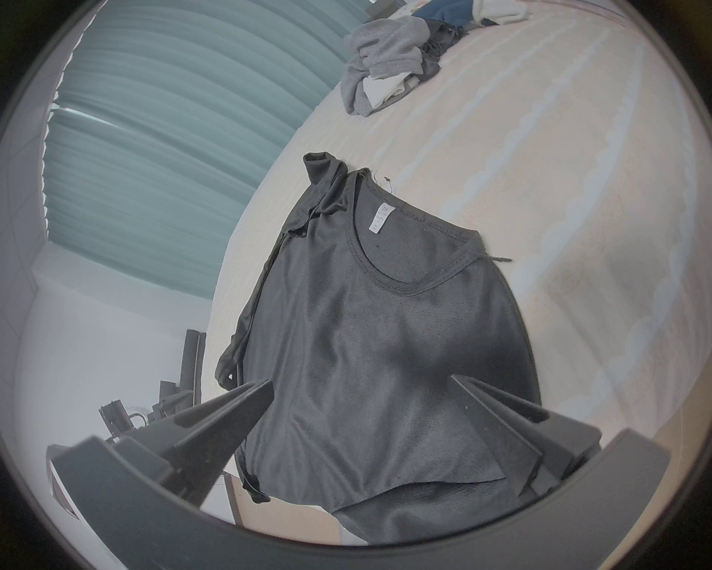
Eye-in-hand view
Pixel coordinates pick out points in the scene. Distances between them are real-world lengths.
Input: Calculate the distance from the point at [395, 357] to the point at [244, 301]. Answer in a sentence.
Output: As the crow flies, the point at [395, 357] to the point at [244, 301] is 44.2cm.
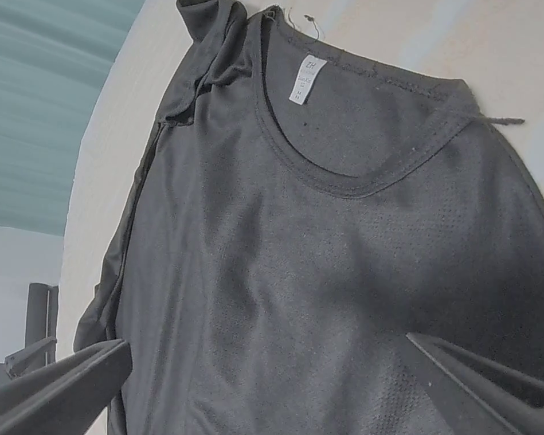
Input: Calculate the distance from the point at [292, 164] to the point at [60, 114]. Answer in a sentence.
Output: As the crow flies, the point at [292, 164] to the point at [60, 114] is 190.5cm.
